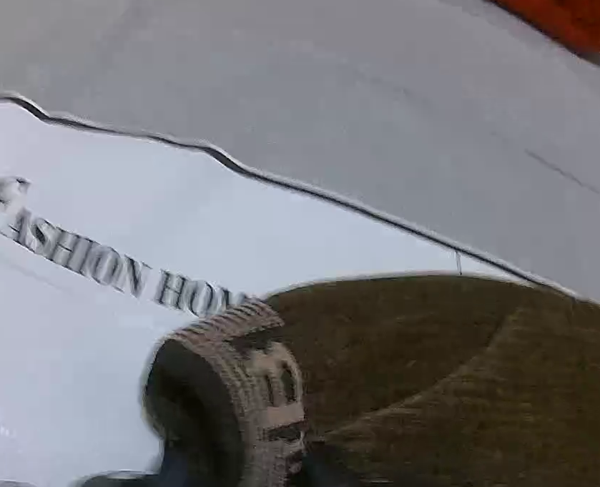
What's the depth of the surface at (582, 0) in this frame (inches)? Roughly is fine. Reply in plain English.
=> The z-distance from the camera to the surface at (582, 0) is 23 in.
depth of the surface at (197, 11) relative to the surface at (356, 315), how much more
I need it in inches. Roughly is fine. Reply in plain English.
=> Relative to the surface at (356, 315), the surface at (197, 11) is further back by 6 in.
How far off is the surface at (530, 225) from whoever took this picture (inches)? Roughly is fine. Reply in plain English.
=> The depth at the surface at (530, 225) is 13 in.
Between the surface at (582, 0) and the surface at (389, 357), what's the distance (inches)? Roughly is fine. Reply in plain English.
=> The direct distance between the surface at (582, 0) and the surface at (389, 357) works out to 25 in.
